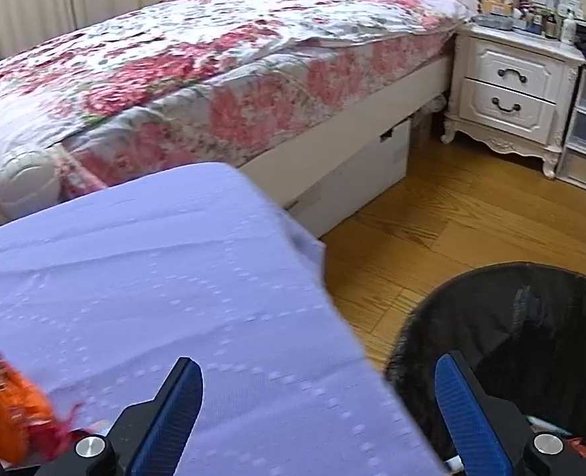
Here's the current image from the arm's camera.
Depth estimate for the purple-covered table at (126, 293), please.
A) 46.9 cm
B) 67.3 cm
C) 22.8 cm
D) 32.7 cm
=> C)
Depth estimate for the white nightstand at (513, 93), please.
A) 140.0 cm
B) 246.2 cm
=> A)
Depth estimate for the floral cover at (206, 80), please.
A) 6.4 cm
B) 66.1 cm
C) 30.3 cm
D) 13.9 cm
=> B)
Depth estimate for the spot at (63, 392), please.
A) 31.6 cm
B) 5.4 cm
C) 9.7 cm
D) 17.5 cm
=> D)
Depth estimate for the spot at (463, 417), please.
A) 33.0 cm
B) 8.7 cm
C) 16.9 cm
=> B)
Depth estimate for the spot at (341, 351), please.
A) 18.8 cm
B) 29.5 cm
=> A)
